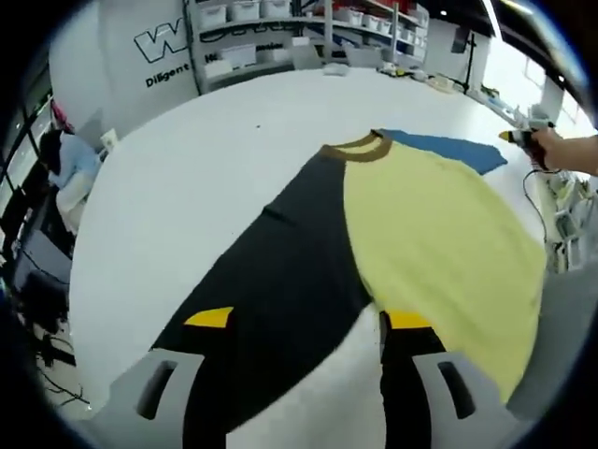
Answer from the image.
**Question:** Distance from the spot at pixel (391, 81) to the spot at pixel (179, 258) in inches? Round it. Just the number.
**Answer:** 43

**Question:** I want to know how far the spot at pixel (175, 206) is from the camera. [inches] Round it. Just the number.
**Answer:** 9

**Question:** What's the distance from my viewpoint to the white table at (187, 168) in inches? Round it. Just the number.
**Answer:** 11

